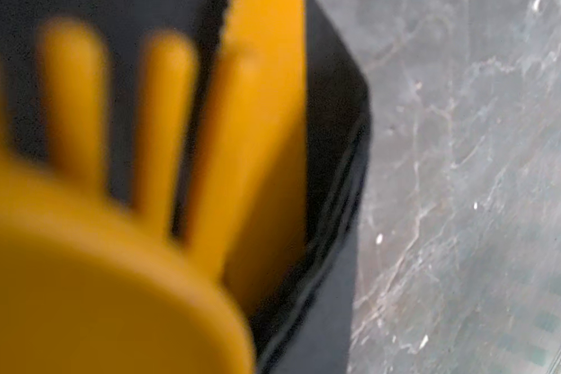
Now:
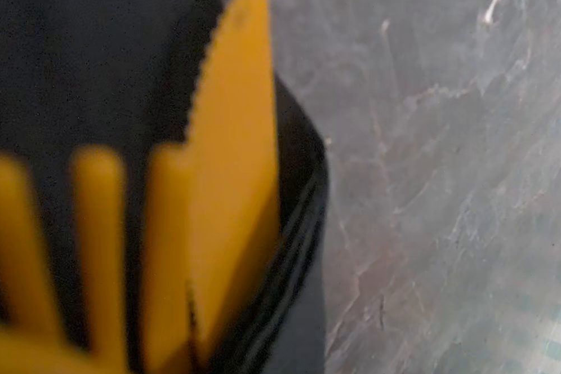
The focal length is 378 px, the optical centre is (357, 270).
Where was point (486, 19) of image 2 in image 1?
[534, 7]
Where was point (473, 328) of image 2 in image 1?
[490, 301]
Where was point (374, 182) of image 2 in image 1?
[442, 133]
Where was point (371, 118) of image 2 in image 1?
[448, 74]
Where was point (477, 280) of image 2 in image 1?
[498, 254]
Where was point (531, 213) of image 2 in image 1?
[544, 202]
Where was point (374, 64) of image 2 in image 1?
[457, 25]
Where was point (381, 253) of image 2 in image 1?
[437, 202]
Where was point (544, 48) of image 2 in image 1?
out of view
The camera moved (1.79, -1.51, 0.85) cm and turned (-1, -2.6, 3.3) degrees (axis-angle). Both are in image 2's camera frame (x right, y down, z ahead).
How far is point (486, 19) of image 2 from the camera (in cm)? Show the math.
Match in image 1: (534, 7)
Lens distortion: small, but non-square pixels can throw off triangulation
Estimated depth ≈ 9.1 cm
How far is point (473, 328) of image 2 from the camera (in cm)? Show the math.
Match in image 1: (490, 301)
Lens distortion: small
Without the rotation = (490, 301) rotated by (1, 2.6, -3.3) degrees = (511, 287)
Parallax in y = 287 - 328 = -41 px
Pixels from centre = 287 - 270 = 17 px
Depth = (focal length × move down - pixels from centre × move ahead) / parallax = (378 × (-1.51) - 17 × 0.85) / (-41) = (-570.78 - 14.45) / (-41) = -585.23 / (-41) = 14.3 cm
